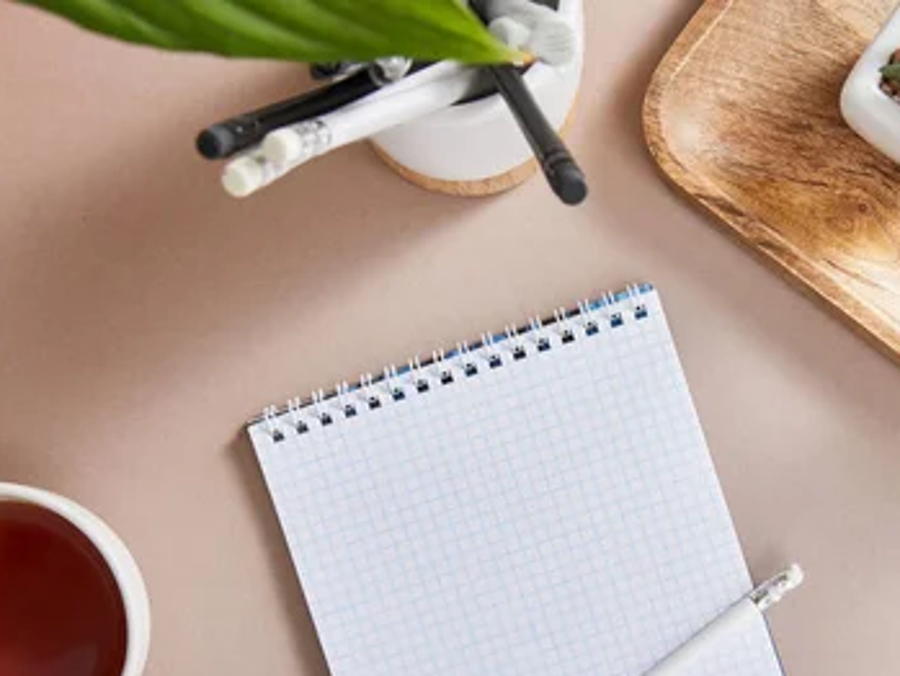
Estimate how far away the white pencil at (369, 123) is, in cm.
48.8
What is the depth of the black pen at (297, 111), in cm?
48.7
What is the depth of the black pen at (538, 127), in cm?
47.2
